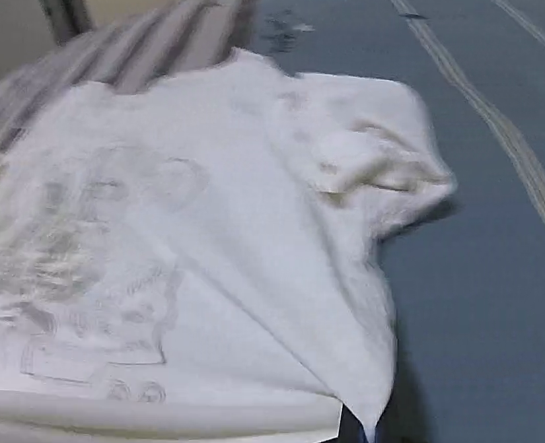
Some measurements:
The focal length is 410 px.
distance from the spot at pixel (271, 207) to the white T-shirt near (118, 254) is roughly 10 centimeters
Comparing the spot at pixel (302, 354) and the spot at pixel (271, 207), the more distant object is the spot at pixel (271, 207).
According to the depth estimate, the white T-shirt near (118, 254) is 24 centimeters from the camera.
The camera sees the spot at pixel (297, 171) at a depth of 24 centimeters.
